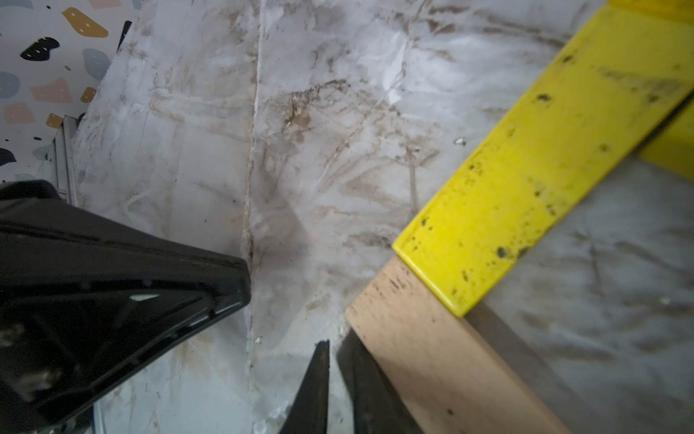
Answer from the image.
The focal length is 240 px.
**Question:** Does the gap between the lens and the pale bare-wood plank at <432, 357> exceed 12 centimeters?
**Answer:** No

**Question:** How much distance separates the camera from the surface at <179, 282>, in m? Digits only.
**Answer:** 0.088

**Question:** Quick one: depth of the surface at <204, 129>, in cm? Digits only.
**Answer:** 18.1

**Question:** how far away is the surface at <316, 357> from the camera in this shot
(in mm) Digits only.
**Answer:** 83

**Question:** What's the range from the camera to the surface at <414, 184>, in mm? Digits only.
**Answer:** 99

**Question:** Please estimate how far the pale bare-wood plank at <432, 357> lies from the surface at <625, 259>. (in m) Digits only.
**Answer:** 0.059

